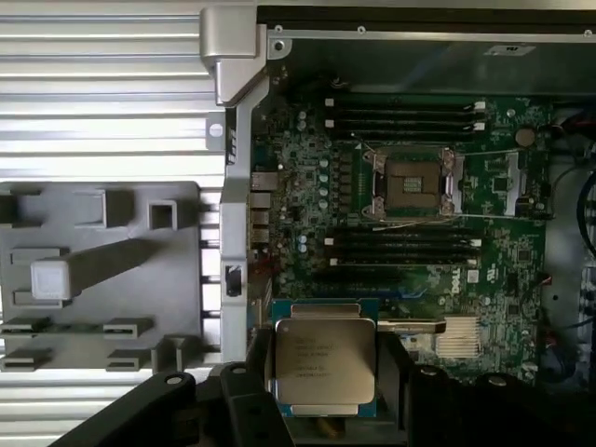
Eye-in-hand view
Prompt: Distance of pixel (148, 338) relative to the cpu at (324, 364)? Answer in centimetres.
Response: 31.6 centimetres

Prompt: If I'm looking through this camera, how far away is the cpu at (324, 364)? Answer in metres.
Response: 0.147 metres

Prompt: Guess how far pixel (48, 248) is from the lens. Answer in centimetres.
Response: 38.8 centimetres

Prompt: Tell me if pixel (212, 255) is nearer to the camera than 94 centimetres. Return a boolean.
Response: true

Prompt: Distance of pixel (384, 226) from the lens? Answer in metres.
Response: 0.380 metres

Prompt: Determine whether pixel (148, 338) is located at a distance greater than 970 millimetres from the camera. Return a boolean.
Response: false

